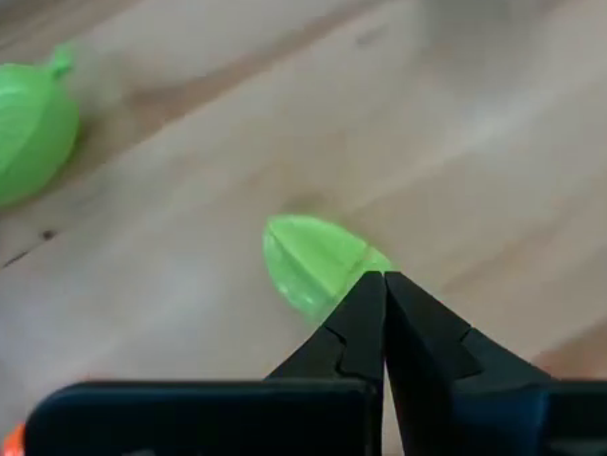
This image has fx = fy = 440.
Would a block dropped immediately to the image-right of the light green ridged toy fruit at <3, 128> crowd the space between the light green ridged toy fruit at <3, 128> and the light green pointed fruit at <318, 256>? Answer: yes
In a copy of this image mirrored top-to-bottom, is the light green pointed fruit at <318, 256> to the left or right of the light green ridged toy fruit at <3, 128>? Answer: right
